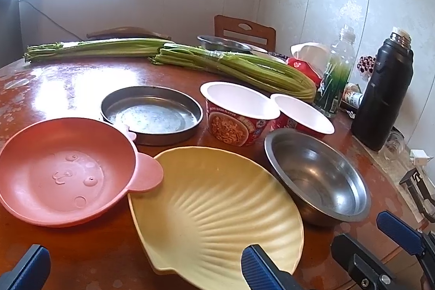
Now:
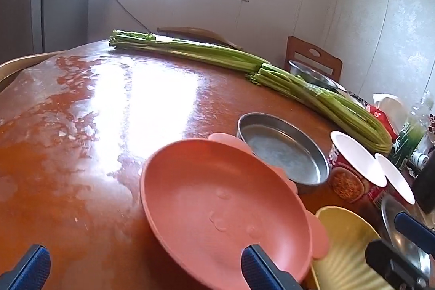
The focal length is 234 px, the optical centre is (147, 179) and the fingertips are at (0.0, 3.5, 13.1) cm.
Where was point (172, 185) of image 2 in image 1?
[23, 161]
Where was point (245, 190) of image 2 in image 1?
[88, 148]
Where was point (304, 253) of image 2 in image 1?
[122, 187]
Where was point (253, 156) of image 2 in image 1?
[97, 120]
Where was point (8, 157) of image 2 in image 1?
out of view
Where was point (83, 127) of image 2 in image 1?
out of view
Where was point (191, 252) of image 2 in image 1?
[30, 206]
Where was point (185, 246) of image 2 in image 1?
[26, 204]
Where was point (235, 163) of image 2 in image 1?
[79, 129]
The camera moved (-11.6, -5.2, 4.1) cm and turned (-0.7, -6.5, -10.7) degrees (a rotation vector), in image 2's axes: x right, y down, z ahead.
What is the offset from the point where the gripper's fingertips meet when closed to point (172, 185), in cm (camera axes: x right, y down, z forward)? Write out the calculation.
In image 1: (23, 161)
Lens distortion: too large to triangulate
Depth ≈ 19.6 cm
Right of the camera = (x - centre x) × depth / focal length = (172 - 147) × 19.6 / 234 = 2.1 cm
Down from the camera = (y - centre y) × depth / focal length = (185 - 179) × 19.6 / 234 = 0.5 cm
From the fingertips = (right, down, depth) - fingertips = (2.1, 0.5, 19.6) - (0.0, 3.5, 13.1) = (2.1, -3.0, 6.5) cm
Between the fingers? no
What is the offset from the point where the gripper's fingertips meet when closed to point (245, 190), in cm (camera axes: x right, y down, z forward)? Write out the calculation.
In image 1: (88, 148)
Lens distortion: small
Corrected for the turn = (88, 148) rotated by (0.7, 6.5, 10.7) degrees = (122, 138)
Shift in x = 122 - 245 = -123 px
Pixels from centre = 122 - 147 = -25 px
Depth = (focal length × move right - pixels from centre × move ahead) / shift = (234 × (-11.6) - (-25) × 4.1) / (-123) = (-2714.4 - (-102.5)) / (-123) = -2611.9 / (-123) = 21.2 cm
Right of the camera ≈ 9.5 cm
Down from the camera ≈ 1.1 cm
From the fingertips = (right, down, depth) - fingertips = (9.5, 1.1, 21.2) - (0.0, 3.5, 13.1) = (9.5, -2.4, 8.1) cm
Between the fingers? no
